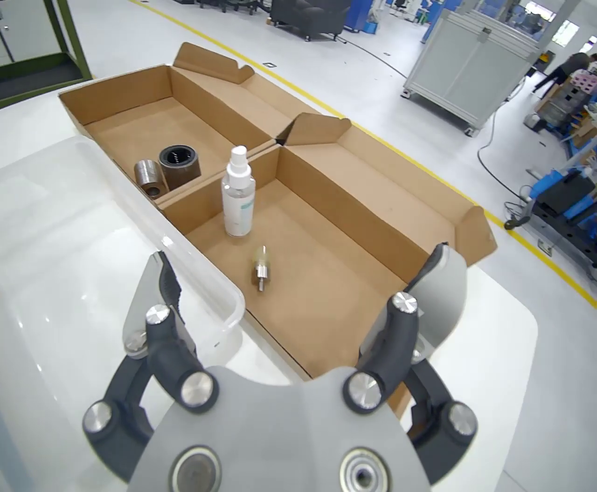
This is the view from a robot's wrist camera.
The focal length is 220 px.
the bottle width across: 0.04 metres
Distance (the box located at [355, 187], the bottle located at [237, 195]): 0.19 metres
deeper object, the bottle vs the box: The box
